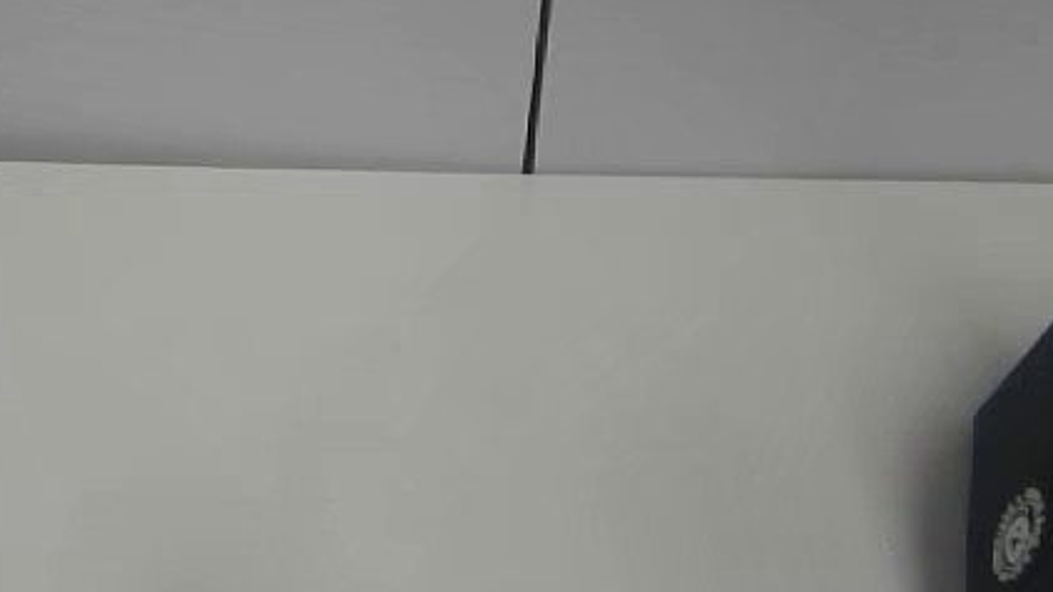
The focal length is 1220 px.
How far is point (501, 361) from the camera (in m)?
0.59
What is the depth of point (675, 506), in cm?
51.8
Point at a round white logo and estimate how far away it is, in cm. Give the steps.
Position in the image: (1016, 541)
Edge pixels: (1004, 579), (1035, 487)
Span in pixels = √((1035 - 1004)² + (579 - 487)²) = 97 px
Actual span ≈ 3.4 cm
Depth = focal length · actual span / span in pixels = 1220 · 3.4 / 97 = 42.8 cm
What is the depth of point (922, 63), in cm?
70.8
